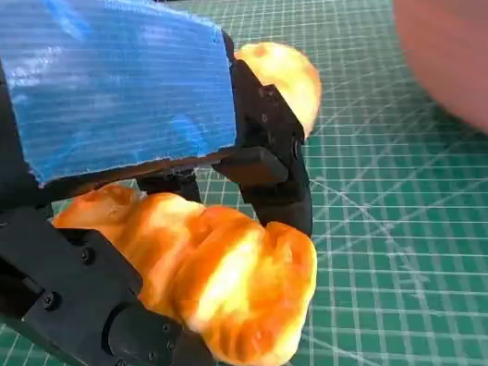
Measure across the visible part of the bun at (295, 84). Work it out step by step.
Actual span ≈ 5.4 cm
Edge pixels: (259, 43), (318, 110)
Span in the image = √((318 - 259)² + (110 - 43)²) = 89 px
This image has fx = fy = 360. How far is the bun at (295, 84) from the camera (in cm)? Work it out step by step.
Distance from the camera = focal length × actual span / span in the image = 360 × 5.4 / 89 = 21.8 cm
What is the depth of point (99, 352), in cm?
7.9
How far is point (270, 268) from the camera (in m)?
0.127
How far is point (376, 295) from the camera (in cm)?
16.2
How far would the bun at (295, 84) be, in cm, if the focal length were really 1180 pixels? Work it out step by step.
Distance from the camera = focal length × actual span / span in the image = 1180 × 5.4 / 89 = 71.6 cm
